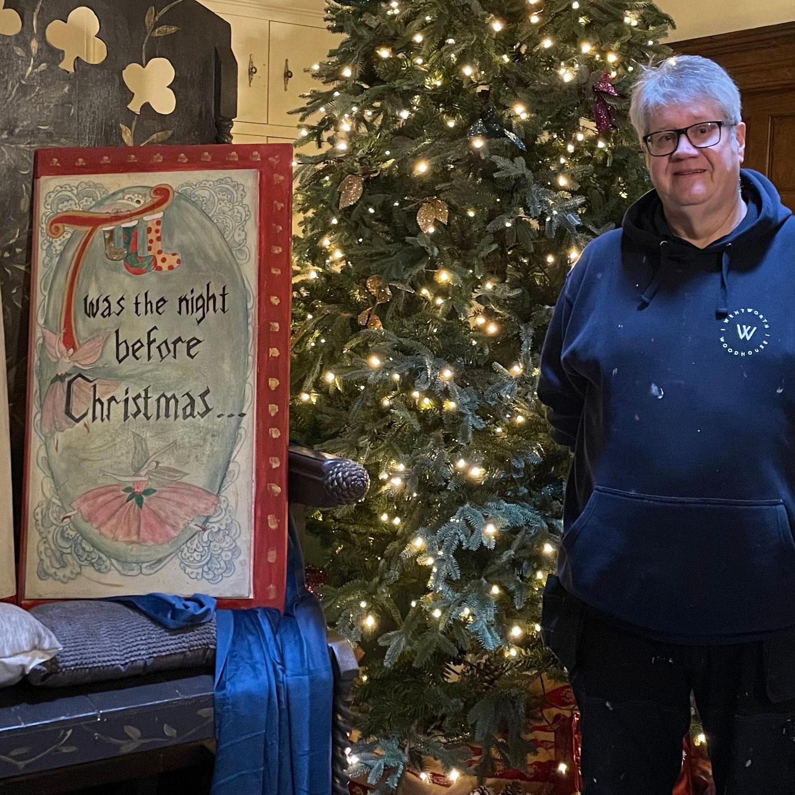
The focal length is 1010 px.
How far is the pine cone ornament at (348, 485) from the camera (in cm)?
173.2
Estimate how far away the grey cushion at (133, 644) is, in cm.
159.5
